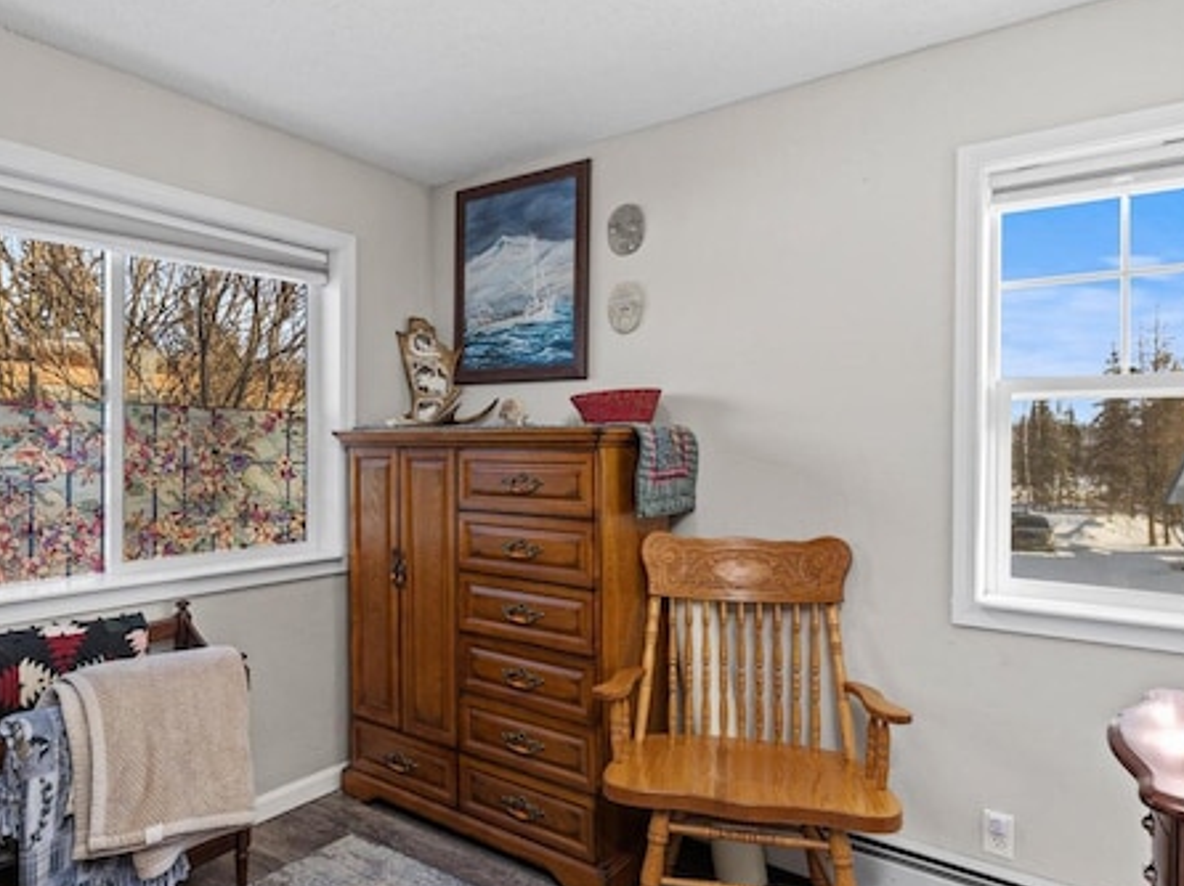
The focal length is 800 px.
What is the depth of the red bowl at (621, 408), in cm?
262.7
